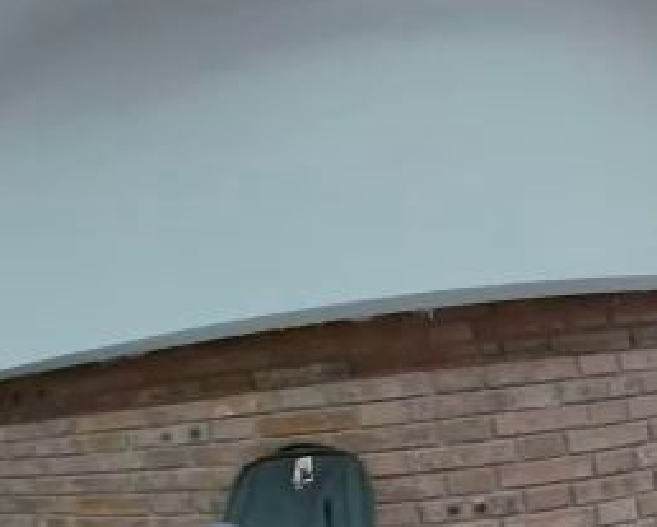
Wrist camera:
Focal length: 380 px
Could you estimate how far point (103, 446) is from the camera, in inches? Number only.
32.9
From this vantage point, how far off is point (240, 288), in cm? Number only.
85.5
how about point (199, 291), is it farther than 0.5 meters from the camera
yes
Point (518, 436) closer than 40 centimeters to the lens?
no
